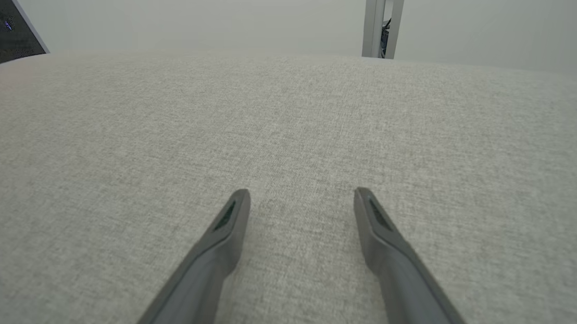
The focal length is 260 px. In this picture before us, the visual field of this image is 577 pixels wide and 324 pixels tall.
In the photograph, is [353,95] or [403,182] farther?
[353,95]

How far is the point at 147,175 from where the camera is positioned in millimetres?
136

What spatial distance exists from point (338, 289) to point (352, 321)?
11 mm

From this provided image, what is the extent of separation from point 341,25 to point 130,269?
21.68 inches

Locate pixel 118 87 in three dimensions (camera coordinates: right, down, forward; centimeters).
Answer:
(-14.6, -6.5, 22.8)

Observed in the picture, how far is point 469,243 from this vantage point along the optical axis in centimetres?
9.4

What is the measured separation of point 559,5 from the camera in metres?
0.382

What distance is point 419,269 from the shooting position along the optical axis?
0.215 feet

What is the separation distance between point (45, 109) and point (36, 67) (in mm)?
163

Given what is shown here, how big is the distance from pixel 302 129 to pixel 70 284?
0.422ft

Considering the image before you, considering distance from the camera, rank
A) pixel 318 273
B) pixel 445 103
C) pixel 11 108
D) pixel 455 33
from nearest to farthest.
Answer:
pixel 318 273
pixel 445 103
pixel 11 108
pixel 455 33

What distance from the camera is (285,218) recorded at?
109 millimetres

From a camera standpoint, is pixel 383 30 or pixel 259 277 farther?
pixel 383 30

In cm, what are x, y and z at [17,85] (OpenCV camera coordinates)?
(-27.3, -7.8, 26.0)

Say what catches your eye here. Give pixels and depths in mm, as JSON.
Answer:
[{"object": "metal post", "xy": [375, 11], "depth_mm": 490}]

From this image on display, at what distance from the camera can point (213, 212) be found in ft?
0.376

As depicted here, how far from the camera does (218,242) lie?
7.8 cm

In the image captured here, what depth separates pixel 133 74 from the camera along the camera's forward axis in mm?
251
